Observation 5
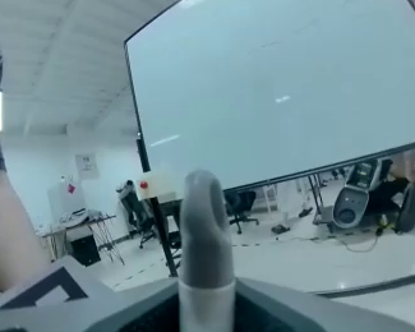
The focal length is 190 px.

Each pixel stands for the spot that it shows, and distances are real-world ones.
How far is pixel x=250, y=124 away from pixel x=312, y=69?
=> about 26.0 cm
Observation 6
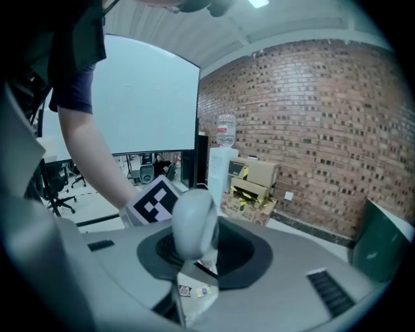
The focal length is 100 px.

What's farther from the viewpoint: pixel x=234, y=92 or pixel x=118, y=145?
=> pixel x=234, y=92
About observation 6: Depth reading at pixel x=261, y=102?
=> about 105.1 cm
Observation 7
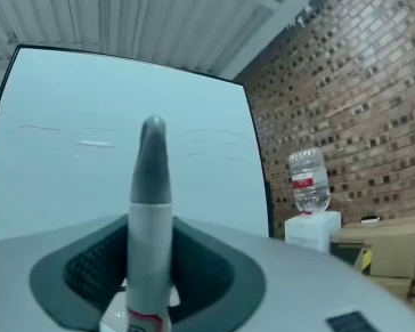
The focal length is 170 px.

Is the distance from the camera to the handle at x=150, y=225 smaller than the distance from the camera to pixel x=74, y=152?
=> yes
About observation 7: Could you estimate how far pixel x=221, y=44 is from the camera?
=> about 196.9 cm
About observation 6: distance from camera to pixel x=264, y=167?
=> about 85.3 cm
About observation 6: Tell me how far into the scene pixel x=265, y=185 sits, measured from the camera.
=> about 85.1 cm
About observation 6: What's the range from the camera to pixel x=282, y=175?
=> about 98.3 cm
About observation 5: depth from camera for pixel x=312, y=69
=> about 51.8 cm
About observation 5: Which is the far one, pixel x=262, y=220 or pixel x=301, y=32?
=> pixel x=262, y=220
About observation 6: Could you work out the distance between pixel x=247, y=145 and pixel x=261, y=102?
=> about 60.2 cm
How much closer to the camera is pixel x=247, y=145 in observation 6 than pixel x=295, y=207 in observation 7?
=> 29.8 cm
